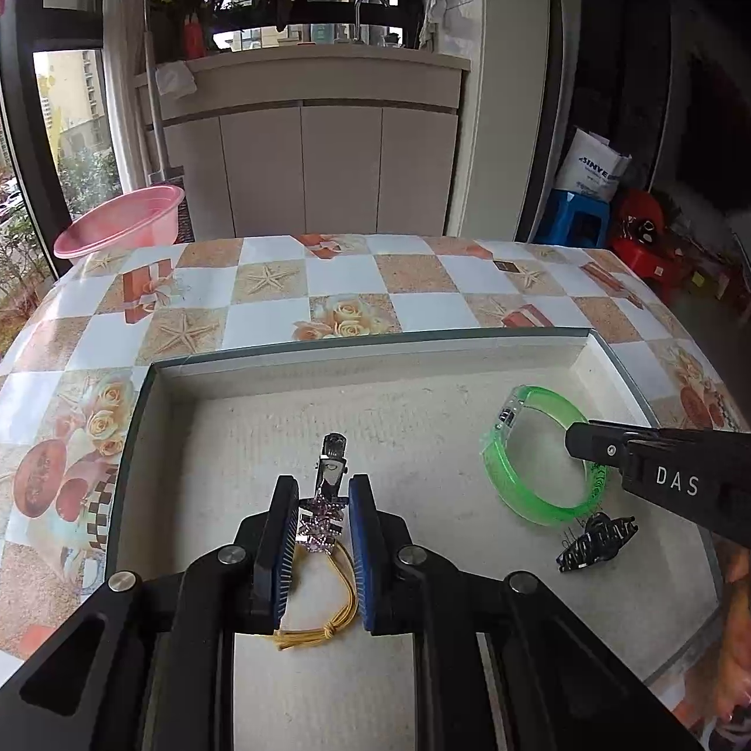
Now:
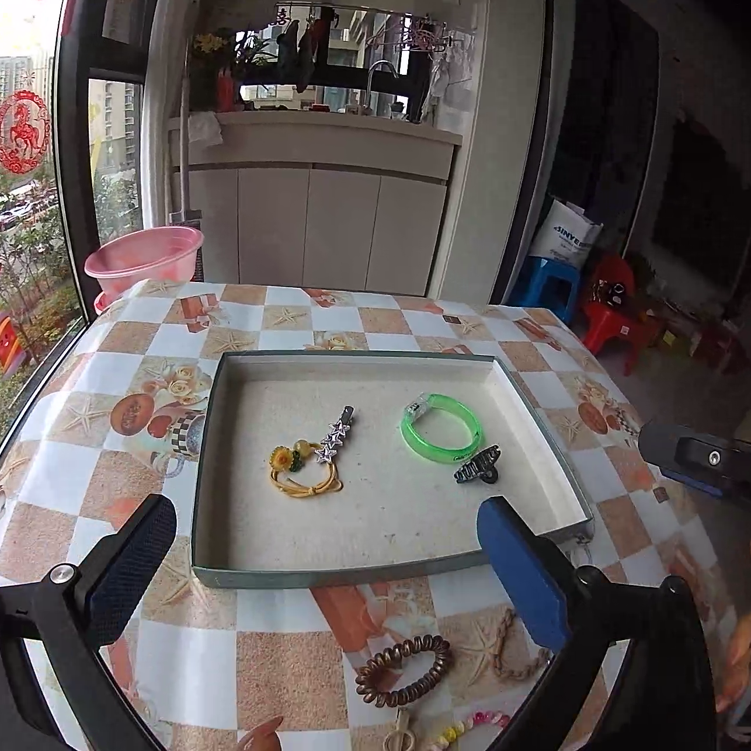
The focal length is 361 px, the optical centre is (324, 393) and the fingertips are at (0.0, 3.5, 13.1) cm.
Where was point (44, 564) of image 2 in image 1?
out of view
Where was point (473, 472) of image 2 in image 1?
[585, 552]
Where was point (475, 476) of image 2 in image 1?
[590, 559]
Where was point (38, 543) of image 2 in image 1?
out of view
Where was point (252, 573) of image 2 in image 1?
out of view
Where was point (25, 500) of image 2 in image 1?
out of view
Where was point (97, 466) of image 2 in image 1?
[1, 569]
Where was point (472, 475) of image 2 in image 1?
[585, 558]
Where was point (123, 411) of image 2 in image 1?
[28, 473]
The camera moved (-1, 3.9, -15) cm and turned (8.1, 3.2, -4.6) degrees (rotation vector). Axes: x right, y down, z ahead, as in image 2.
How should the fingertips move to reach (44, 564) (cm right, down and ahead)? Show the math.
In image 1: out of view, so can't triangulate
Depth by eye ≈ 17.4 cm
Right of the camera ≈ -19.7 cm
Down from the camera ≈ 12.0 cm
From the fingertips = (right, down, depth) − fingertips = (-19.7, 12.0, 17.4) − (0.0, 3.5, 13.1) = (-19.7, 8.5, 4.3) cm
Would the fingertips close on that exact spot? no
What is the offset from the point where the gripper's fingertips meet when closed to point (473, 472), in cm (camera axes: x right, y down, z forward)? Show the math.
In image 1: (585, 552)
Lens distortion: too large to triangulate
Depth by eye ≈ 26.7 cm
Right of the camera ≈ 11.9 cm
Down from the camera ≈ 6.3 cm
From the fingertips = (right, down, depth) − fingertips = (11.9, 6.3, 26.7) − (0.0, 3.5, 13.1) = (11.9, 2.8, 13.6) cm
Would the fingertips close on that exact spot? no
